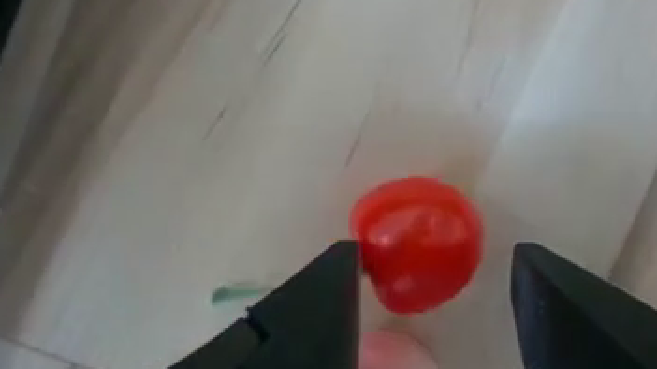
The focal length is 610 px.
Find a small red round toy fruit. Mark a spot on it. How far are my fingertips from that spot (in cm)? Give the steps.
Where the fingertips would meet: pixel (440, 265), depth: about 11.0 cm
Small red round toy fruit: pixel (412, 220), depth: about 10.6 cm
Forward = object depth - fingertip depth = 10.6 - 11.0 = -0.4 cm
Right of the fingertips: about -0.5 cm
Down from the fingertips: about -0.9 cm
Straight-line distance = sqrt(forward^2 + right^2 + down^2) = sqrt((-0.4)^2 + (-0.5)^2 + (-0.9)^2) = 1.1 cm
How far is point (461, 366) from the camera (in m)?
0.13
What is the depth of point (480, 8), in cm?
11.8
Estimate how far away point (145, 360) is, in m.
0.13
